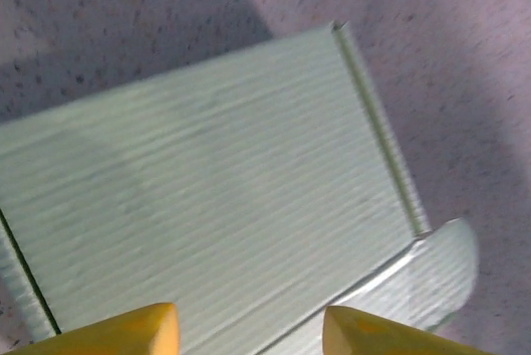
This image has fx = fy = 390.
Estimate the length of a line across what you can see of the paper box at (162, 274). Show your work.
Physical size: about 15.6 cm
Endpoints: (24, 318), (418, 195)
Size in the image = sqrt((418 - 24)^2 + (318 - 195)^2) = 413 px
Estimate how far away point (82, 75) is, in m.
0.162
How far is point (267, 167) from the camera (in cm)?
14.5
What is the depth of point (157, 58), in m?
0.176
